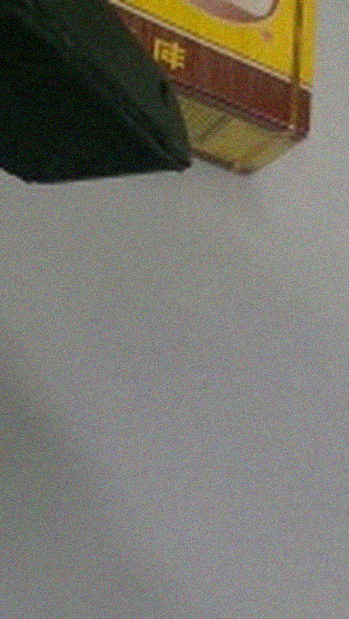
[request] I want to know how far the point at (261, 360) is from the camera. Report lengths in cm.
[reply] about 17.0 cm
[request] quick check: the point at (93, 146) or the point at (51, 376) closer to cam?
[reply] the point at (93, 146)
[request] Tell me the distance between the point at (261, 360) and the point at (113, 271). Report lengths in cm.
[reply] about 4.2 cm
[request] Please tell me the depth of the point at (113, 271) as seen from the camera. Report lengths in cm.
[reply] about 15.7 cm
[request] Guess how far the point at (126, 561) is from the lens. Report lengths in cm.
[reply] about 14.4 cm
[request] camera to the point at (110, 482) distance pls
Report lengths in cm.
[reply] about 14.6 cm
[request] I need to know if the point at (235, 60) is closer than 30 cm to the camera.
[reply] yes
